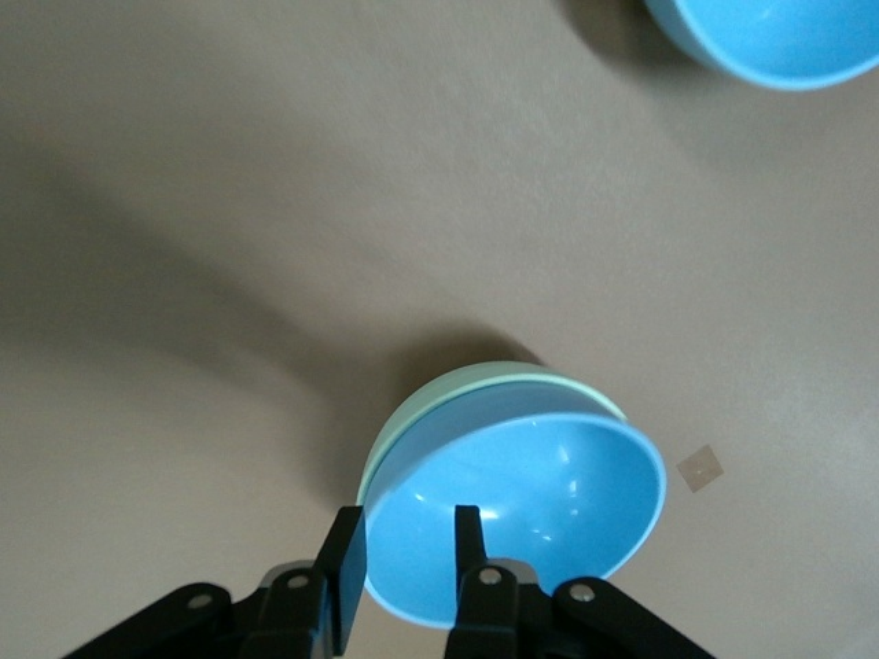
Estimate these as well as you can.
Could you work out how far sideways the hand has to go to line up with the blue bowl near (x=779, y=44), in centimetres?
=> right: 13.9 centimetres
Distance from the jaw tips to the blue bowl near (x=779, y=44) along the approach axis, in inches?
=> 2.1 inches
